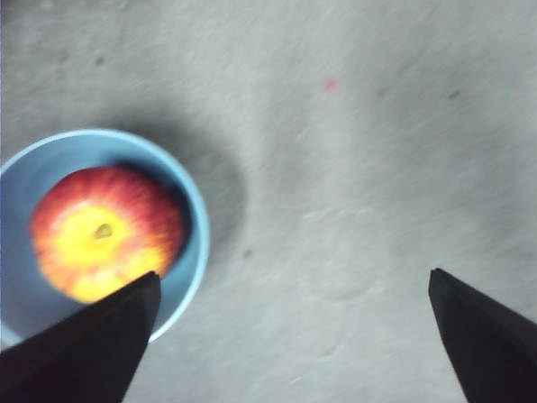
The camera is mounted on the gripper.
so is the apple at pixel (104, 232) left of the tool tip or what
Write 1 for yes and 0 for no.
1
so is the bowl at pixel (194, 232) left of the tool tip or what
Write 1 for yes and 0 for no.
1
Estimate how much forward motion is left before the fingertips draw level with the bowl at pixel (194, 232). Answer in m. Reply in plain English.
Looking down the gripper's axis, the fingertips are behind the bowl at pixel (194, 232) by 0.107 m.
